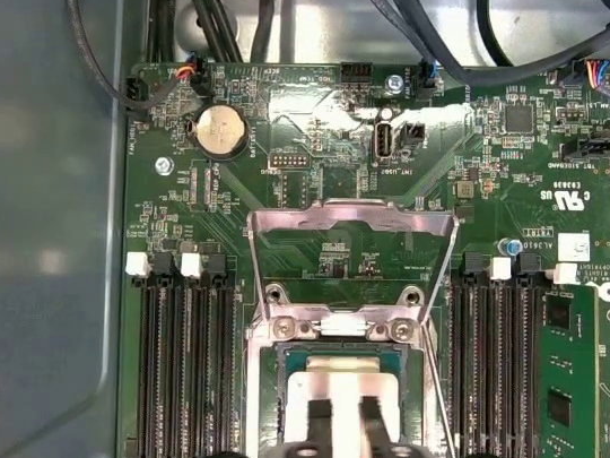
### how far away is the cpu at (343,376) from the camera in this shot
17.0 centimeters from the camera.

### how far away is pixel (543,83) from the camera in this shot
18.4 centimeters from the camera.

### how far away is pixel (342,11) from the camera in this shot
20.3 centimeters from the camera.

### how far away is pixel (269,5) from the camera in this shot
20.5 centimeters from the camera.

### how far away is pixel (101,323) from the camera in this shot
17.3 centimeters from the camera.

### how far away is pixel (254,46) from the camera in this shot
20.2 centimeters from the camera.

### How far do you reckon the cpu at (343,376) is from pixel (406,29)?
It's about 12.3 centimeters.

